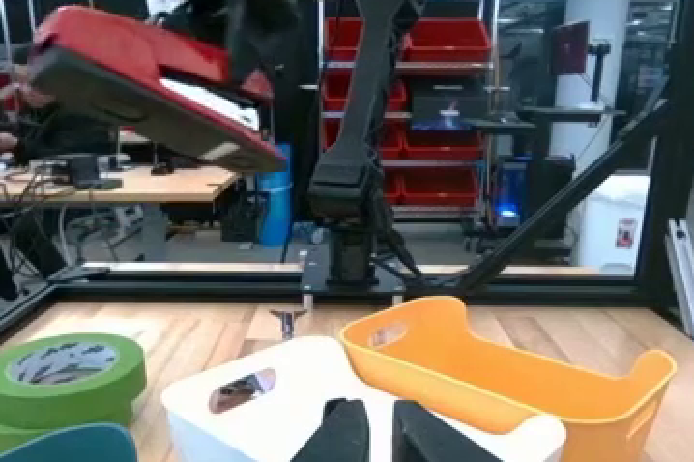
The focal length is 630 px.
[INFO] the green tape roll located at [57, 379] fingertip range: 40 cm
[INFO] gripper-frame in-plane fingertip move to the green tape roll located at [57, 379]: left by 21 cm; down by 14 cm
